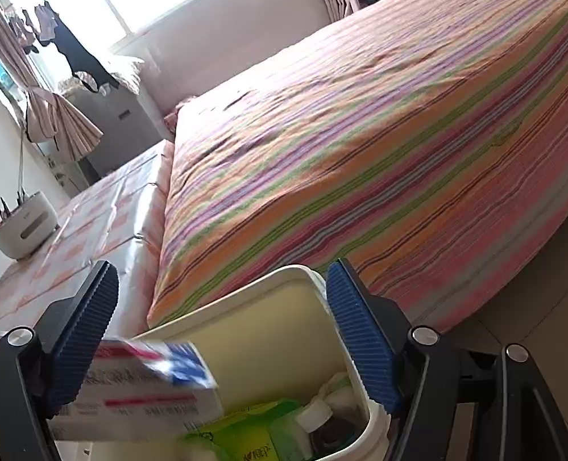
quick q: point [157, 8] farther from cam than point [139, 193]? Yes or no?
yes

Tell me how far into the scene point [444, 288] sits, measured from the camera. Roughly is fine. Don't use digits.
four hundred sixty-eight millimetres

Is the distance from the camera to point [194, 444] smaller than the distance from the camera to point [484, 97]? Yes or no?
yes

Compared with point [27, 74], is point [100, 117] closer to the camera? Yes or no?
no

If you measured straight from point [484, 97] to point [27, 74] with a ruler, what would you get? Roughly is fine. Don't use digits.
two thousand ninety-nine millimetres

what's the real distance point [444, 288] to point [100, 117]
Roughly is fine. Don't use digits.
two thousand two hundred four millimetres

